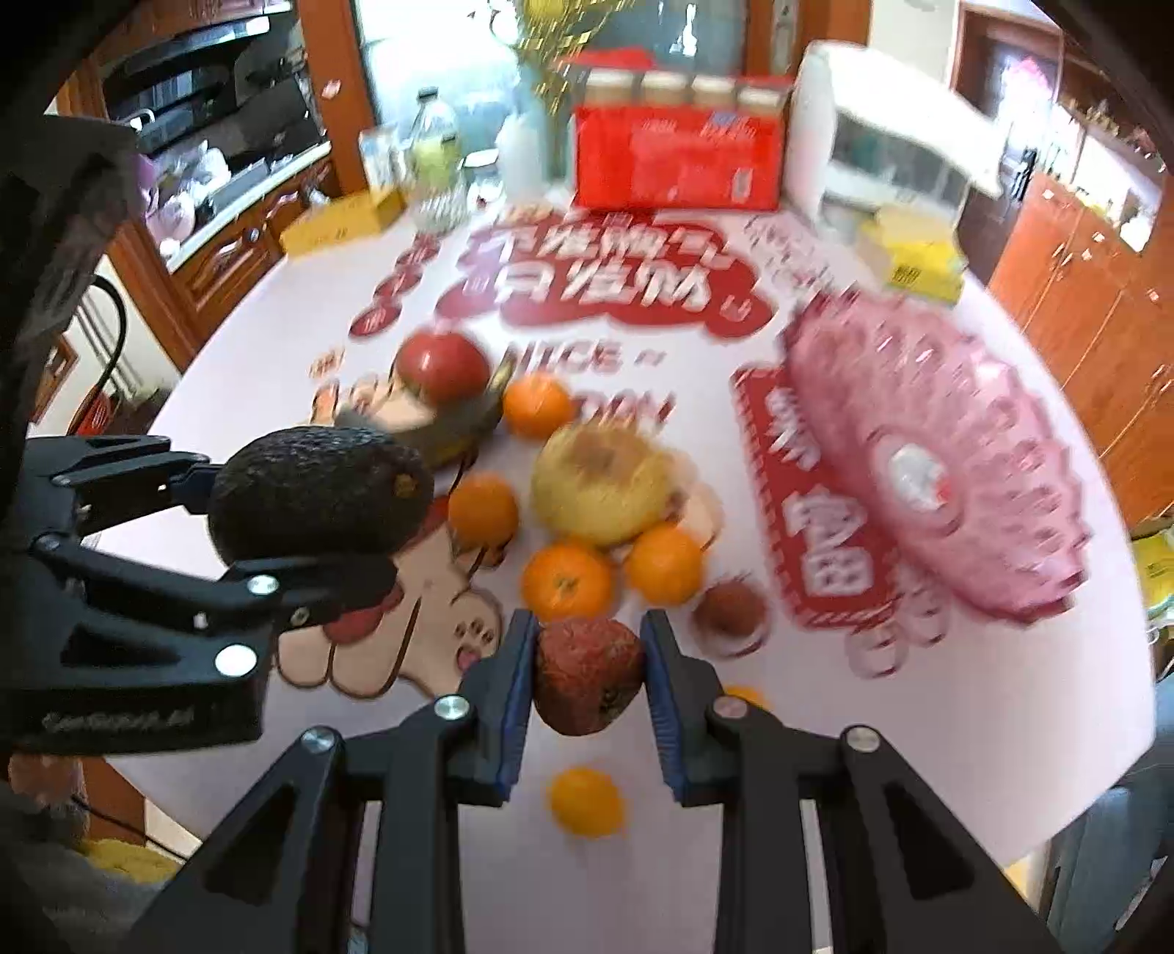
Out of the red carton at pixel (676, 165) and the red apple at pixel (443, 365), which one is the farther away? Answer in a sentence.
Checking the red carton at pixel (676, 165) against the red apple at pixel (443, 365), the farther from the camera turns out to be the red carton.
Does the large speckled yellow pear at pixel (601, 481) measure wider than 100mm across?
No
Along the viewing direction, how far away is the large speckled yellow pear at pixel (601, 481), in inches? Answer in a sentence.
The large speckled yellow pear at pixel (601, 481) has a depth from the camera of 8.0in.
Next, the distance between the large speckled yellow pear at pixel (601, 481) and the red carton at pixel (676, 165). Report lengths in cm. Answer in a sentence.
The straight-line distance between the large speckled yellow pear at pixel (601, 481) and the red carton at pixel (676, 165) is 47.8cm.
